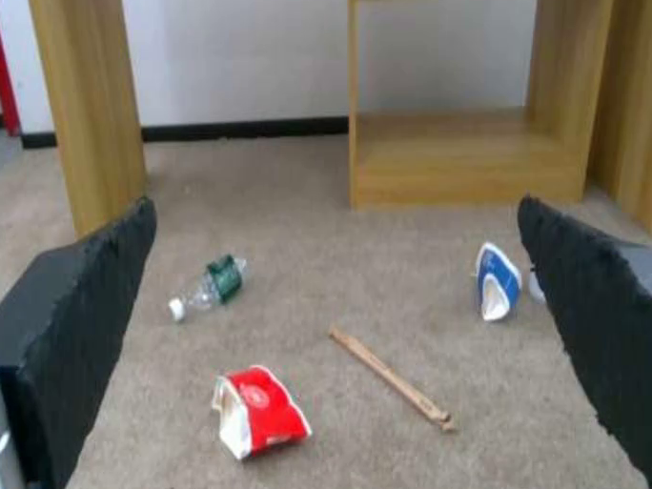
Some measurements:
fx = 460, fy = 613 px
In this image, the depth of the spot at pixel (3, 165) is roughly 155.3 cm.
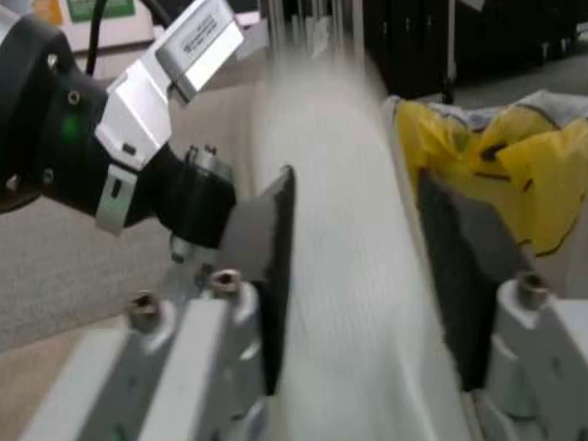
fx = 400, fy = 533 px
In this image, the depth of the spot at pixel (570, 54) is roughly 225.6 cm.
